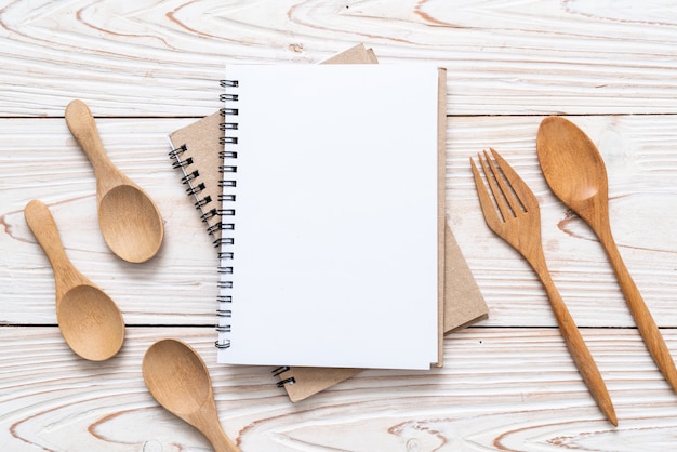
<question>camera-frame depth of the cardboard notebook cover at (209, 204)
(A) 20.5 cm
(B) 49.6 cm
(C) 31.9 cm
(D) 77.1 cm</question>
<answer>(D)</answer>
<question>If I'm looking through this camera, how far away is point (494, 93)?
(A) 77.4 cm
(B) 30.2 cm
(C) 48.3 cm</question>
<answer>(A)</answer>
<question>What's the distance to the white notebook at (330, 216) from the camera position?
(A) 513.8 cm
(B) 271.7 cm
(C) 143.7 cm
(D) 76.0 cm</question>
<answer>(D)</answer>
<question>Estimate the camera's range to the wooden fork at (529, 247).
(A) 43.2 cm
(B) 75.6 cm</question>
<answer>(B)</answer>
